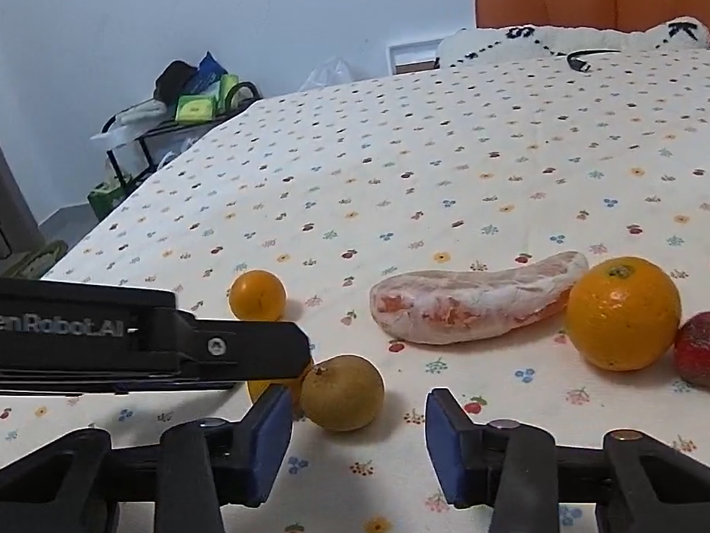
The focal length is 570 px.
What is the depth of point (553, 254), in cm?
24.3
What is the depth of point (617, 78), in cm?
42.4
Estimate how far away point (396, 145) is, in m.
0.397
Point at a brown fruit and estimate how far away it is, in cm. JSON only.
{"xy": [343, 390], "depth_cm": 17.7}
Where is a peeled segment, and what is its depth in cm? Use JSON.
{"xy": [426, 305], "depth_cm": 20.4}
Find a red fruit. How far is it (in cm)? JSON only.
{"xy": [708, 350], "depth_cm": 15.2}
